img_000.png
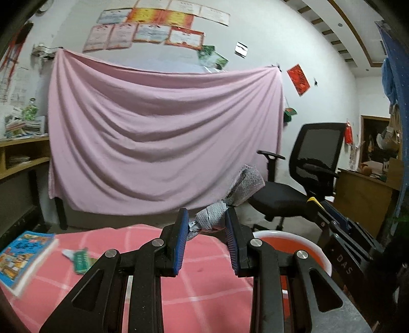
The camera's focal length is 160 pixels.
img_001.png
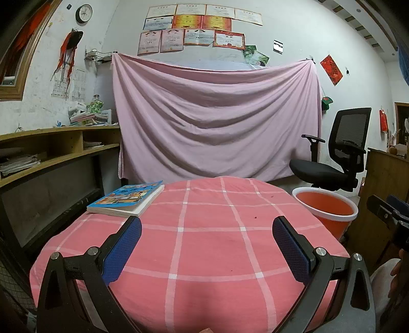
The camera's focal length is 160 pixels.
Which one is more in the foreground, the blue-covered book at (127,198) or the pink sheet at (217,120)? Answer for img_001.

The blue-covered book.

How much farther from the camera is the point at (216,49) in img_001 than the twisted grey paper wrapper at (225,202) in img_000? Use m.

0.913 m.

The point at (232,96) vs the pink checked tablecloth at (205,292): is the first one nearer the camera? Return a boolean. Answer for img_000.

False

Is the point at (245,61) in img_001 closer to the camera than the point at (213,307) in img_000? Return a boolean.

False

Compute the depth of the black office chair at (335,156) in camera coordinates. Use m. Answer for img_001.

0.958 m.

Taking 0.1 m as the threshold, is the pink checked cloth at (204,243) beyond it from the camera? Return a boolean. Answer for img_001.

True

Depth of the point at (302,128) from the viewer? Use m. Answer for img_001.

1.180 m.

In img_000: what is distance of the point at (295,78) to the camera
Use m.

1.294 m.

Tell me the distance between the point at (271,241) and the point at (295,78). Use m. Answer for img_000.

1.709 m.

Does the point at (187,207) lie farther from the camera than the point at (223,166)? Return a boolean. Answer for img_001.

False

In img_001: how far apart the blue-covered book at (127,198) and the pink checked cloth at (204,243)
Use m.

0.207 m.

